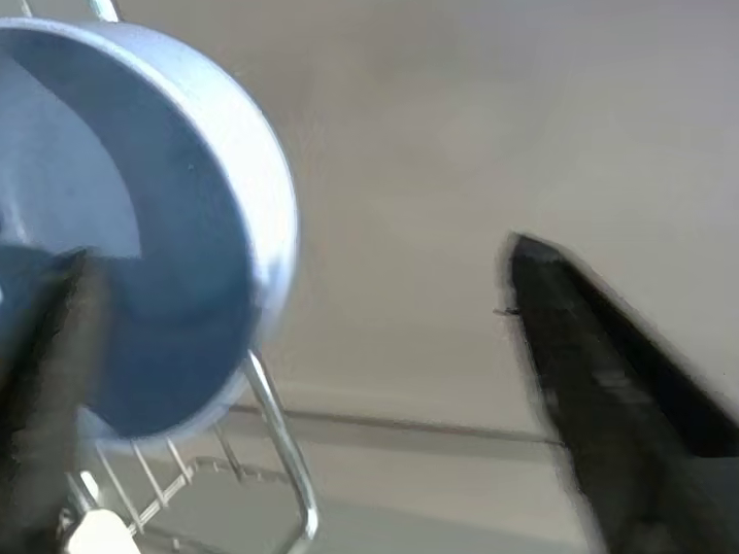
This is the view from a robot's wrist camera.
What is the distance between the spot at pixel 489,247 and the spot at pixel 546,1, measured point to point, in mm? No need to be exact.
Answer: 104 mm
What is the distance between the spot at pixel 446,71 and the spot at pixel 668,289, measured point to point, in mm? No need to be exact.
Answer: 122 mm
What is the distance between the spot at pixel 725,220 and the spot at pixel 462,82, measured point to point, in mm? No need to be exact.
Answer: 105 mm
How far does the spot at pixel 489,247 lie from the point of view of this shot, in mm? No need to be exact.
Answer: 305 mm
